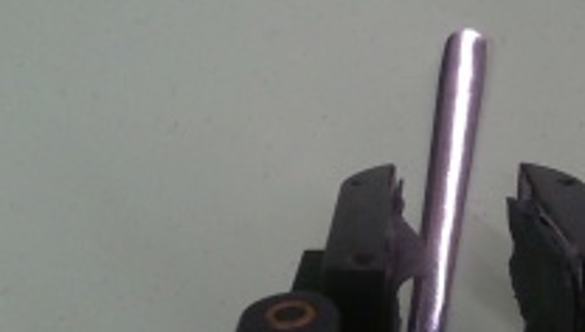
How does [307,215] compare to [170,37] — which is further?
[170,37]

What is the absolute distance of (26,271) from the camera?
16.5 cm

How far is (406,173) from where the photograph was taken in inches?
5.46

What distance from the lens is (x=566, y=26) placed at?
136mm

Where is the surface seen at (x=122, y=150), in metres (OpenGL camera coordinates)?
(-0.042, 0.004, -0.168)

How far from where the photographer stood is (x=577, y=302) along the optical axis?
2.74 inches

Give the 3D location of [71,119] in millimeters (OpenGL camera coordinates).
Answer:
(-57, 12, -177)

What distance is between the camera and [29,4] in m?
0.198

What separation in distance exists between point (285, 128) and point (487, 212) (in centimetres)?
5.4

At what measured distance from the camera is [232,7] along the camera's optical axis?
0.172 meters

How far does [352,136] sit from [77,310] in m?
0.078

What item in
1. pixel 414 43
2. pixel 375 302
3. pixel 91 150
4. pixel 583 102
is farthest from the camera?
pixel 91 150

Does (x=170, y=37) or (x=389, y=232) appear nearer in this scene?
(x=389, y=232)

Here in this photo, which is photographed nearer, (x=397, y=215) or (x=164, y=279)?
(x=397, y=215)

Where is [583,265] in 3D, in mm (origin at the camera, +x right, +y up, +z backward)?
(35, -12, -69)

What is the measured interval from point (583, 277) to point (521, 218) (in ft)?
0.089

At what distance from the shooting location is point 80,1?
19.1cm

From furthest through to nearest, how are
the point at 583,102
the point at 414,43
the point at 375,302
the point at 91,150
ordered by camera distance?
1. the point at 91,150
2. the point at 414,43
3. the point at 583,102
4. the point at 375,302

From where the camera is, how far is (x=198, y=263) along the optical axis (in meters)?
0.150

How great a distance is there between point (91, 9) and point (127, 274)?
8.0cm

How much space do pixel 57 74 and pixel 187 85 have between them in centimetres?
4.0

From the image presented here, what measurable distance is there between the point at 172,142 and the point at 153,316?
44 mm

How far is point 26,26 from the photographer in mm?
195
